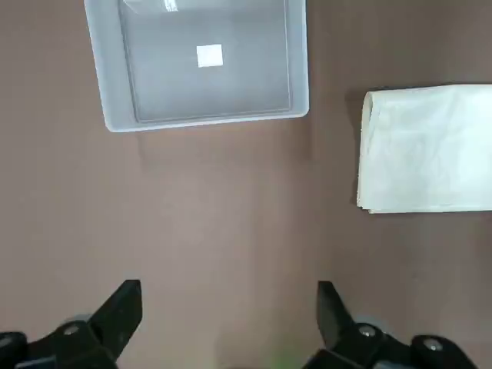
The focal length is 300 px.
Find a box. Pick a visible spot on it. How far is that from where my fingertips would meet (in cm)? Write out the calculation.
Where the fingertips would meet: pixel (231, 285), depth ≈ 15.6 cm
Box: pixel (108, 85), depth ≈ 48.7 cm
Forward = object depth - fingertip depth = 48.7 - 15.6 = 33.1 cm
Right of the fingertips ≈ -21.9 cm
Down from the fingertips ≈ -22.0 cm
Distance = √(forward² + right² + down²) = √(33.1² + (-21.9)² + (-22.0)²) = 45.4 cm
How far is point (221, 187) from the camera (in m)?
0.59
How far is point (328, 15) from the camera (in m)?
0.53
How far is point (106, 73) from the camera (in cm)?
48.0
